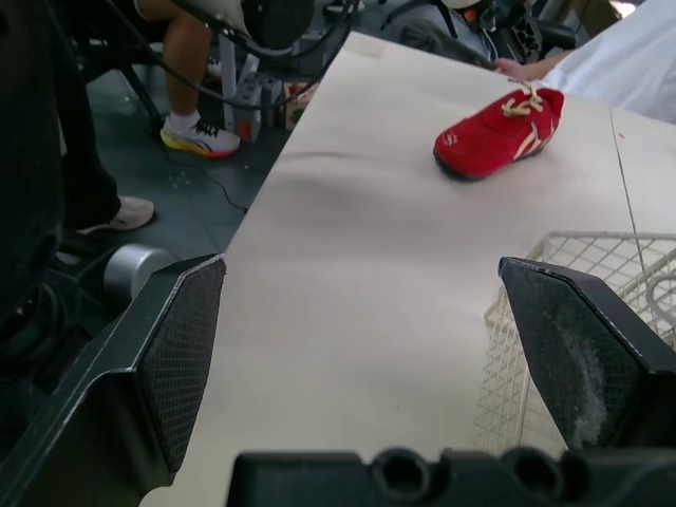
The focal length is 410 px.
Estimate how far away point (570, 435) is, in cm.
7.2
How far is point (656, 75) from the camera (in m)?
0.725
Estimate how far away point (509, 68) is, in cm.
93.6
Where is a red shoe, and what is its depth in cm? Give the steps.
Location: (510, 131)
Edges: (488, 107), (519, 159)
Apparent size = sqrt((519 - 488)^2 + (159 - 107)^2) = 61 px
True size ≈ 6.6 cm
Depth = focal length * true size / apparent size = 410 * 6.6 / 61 = 44.4 cm
